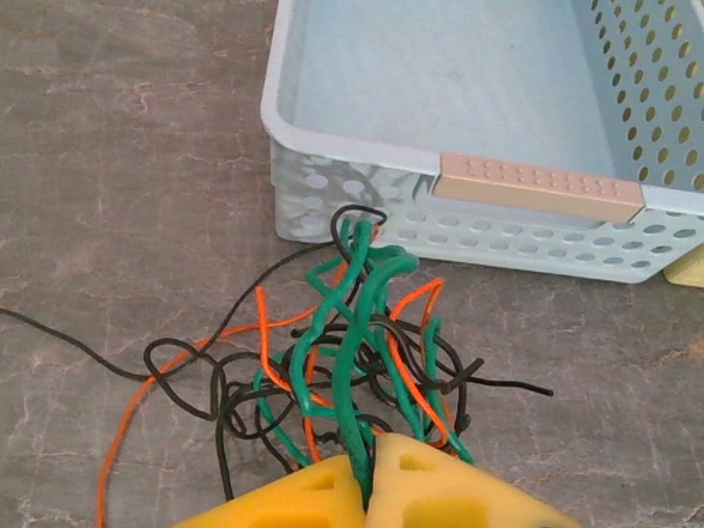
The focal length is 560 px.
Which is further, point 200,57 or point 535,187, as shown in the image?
point 200,57

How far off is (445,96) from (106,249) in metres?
0.209

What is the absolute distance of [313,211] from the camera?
239 millimetres

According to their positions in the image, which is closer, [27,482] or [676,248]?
[27,482]

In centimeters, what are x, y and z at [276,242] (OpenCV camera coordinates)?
(-3.6, -1.0, 26.5)

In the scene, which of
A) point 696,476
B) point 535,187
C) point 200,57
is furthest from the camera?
point 200,57

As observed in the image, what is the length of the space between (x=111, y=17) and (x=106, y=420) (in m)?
0.233

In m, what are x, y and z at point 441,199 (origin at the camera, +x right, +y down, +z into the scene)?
(0.035, -0.026, 0.218)

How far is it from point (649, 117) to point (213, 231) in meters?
0.243

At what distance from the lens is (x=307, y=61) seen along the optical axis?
1.065 feet

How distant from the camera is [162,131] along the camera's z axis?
286 mm

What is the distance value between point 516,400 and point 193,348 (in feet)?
0.469

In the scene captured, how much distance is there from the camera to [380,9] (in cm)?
36.2

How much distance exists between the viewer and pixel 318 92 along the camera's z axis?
1.031 feet

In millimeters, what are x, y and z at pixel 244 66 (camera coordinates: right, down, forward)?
(-62, -114, 319)

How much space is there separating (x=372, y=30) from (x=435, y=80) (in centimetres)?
5.4

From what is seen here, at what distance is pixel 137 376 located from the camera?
0.223 metres

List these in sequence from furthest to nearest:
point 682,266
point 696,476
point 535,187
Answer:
point 682,266 > point 696,476 > point 535,187

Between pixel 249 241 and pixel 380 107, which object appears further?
pixel 380 107

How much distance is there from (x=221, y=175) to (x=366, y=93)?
0.101 m

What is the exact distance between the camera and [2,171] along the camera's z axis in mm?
258

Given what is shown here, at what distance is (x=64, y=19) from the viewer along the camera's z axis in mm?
312

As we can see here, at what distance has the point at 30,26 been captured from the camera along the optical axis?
305 millimetres
